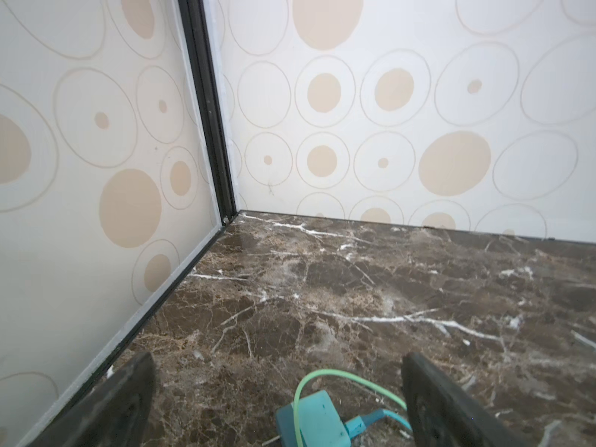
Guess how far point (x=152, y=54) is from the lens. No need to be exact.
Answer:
About 35 cm.
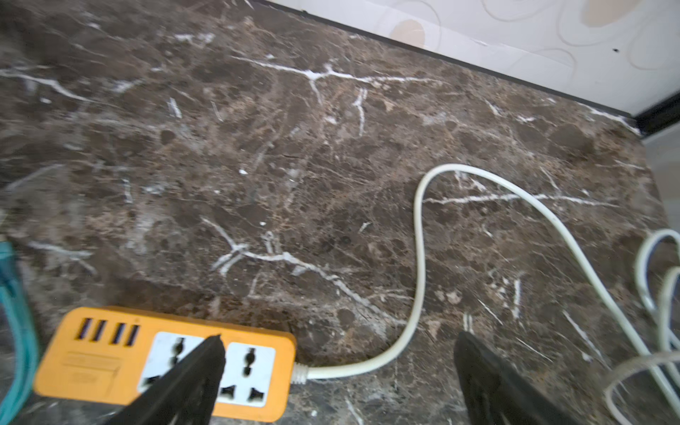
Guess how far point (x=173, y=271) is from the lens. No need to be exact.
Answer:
About 21 cm.
